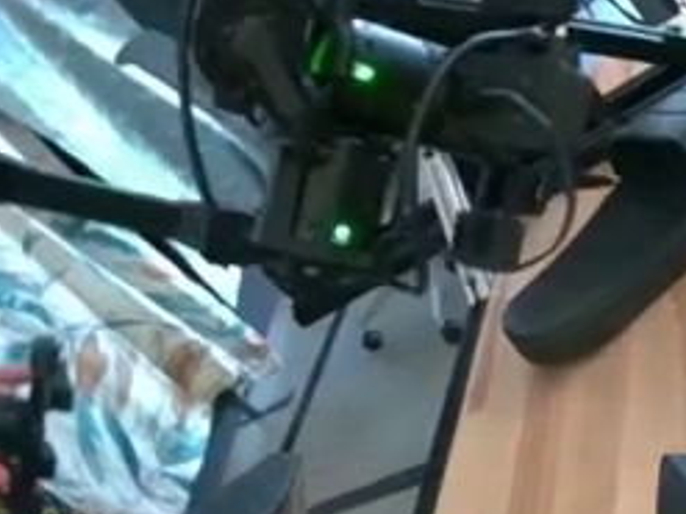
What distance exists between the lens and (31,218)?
2.872 metres

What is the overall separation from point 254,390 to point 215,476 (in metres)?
0.367

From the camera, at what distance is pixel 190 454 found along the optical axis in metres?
2.790

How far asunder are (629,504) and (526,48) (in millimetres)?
243

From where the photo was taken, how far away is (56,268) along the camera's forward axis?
284.9 centimetres

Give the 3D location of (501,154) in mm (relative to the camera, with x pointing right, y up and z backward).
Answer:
(90, 57, -511)

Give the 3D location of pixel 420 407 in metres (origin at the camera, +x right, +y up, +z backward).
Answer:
(0.205, -0.389, -2.317)

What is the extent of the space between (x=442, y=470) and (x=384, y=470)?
167.3 centimetres

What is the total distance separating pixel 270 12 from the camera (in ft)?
1.494

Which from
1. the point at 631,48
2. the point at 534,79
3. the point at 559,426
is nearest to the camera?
the point at 534,79

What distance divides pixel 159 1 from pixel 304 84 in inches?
126.08

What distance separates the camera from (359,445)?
2417 mm

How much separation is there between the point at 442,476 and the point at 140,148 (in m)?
2.863

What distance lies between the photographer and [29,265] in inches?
109.36

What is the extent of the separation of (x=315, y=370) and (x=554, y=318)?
247.6cm

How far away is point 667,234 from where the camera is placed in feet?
1.759

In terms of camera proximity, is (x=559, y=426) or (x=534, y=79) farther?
(x=559, y=426)

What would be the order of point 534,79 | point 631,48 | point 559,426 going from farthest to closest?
point 631,48 → point 559,426 → point 534,79

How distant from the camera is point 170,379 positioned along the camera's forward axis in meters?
2.932

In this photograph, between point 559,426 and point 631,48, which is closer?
point 559,426

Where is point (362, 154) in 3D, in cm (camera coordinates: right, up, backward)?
(1.2, 5.4, -49.0)

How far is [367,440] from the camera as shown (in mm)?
2391
